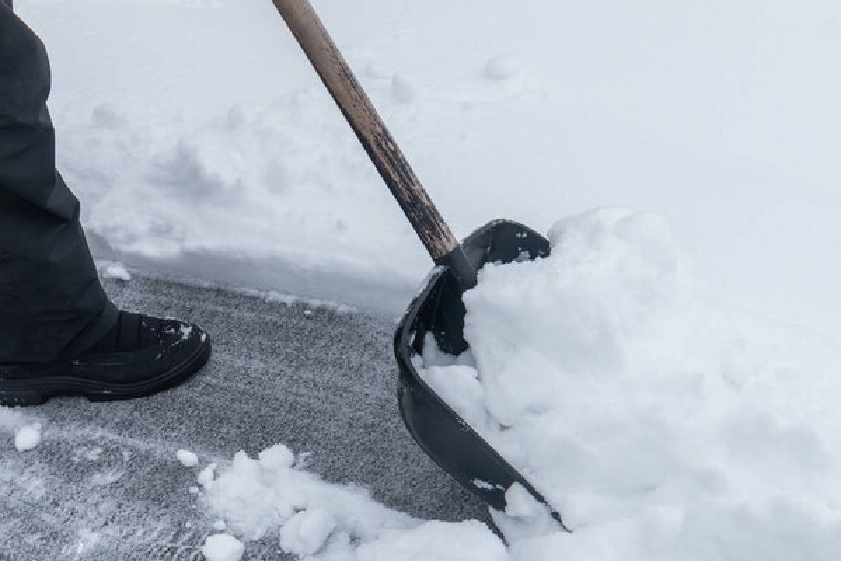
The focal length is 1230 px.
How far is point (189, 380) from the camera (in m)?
2.034
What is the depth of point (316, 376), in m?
2.018
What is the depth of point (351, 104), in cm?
166.0
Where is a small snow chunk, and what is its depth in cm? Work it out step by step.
Pixel: (306, 532)
Opposite edges: (282, 547), (331, 516)
Size in pixels = sqrt((331 - 282)**2 + (547 - 516)**2) = 58 px
Actual size ~ 8.1 cm
Distance = focal length * actual size / size in pixels = 1230 * 8.1 / 58 = 171.8 cm
